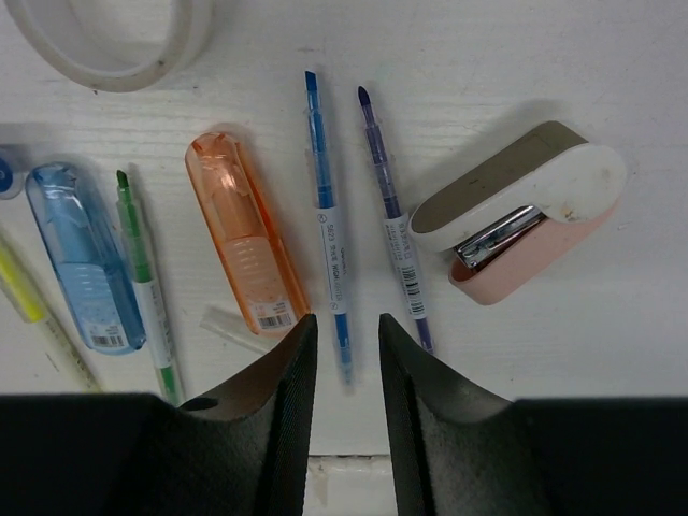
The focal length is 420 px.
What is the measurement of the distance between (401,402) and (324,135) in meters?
0.092

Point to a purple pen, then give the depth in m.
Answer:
[393,216], 0.154 m

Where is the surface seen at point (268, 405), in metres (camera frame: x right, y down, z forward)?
(-0.015, 0.025, 0.073)

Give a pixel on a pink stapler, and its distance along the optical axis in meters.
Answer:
(527, 209), 0.133 meters

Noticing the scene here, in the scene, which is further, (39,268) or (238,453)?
(39,268)

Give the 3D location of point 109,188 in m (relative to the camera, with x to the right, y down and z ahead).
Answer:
(-0.091, -0.028, 0.157)

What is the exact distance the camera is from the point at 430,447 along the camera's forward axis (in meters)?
0.054

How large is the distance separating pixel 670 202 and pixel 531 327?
0.236ft

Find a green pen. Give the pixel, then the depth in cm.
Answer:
(144, 290), 17.2 cm

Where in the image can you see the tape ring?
(109, 44)

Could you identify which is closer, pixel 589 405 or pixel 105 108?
pixel 589 405

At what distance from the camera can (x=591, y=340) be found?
0.192 m

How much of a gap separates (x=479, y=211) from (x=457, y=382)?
0.062 metres

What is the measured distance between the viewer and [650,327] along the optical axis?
0.614 ft

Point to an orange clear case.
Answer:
(245, 237)

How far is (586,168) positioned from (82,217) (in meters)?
0.171

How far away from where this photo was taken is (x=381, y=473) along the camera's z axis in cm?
24.3

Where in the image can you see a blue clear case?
[81,258]

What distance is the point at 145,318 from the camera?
0.179m

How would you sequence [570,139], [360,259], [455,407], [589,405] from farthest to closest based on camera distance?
[360,259]
[570,139]
[455,407]
[589,405]

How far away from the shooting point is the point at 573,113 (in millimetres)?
140

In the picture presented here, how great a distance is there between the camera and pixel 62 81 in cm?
13.8

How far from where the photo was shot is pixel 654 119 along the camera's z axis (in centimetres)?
14.0
